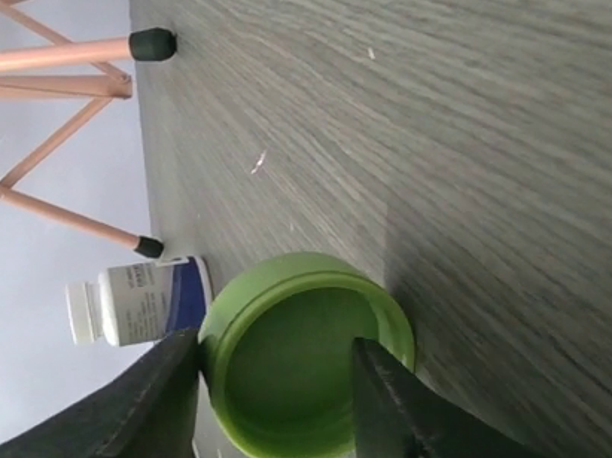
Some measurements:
The spot at column 596, row 194 is at a depth of nine centimetres.
The camera's distance to the spot at column 97, row 314 comes out to thirty-nine centimetres.
The spot at column 236, row 54 appears at a camera distance of twenty-seven centimetres.
From where the picture was taken, the spot at column 502, row 454 is about eight centimetres away.
The front-to-back separation from the spot at column 438, row 431 back to the spot at column 60, row 292 is seventy-one centimetres.
The spot at column 261, row 423 sits fifteen centimetres from the camera.
A string stretched from the spot at column 438, row 431 to the spot at column 596, row 194 would measure four centimetres.
